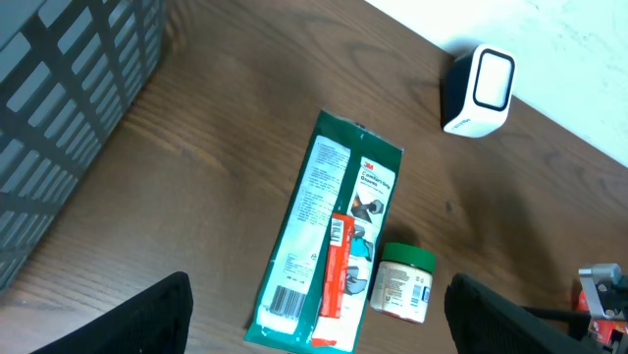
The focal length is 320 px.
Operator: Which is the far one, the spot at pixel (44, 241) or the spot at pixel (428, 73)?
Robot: the spot at pixel (428, 73)
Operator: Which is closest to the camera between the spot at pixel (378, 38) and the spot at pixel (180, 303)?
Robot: the spot at pixel (180, 303)
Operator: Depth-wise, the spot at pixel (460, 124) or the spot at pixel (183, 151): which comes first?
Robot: the spot at pixel (183, 151)
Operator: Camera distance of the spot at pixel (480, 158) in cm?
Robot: 54.0 cm
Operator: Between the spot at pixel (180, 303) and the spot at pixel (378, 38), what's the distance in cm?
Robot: 51.1 cm
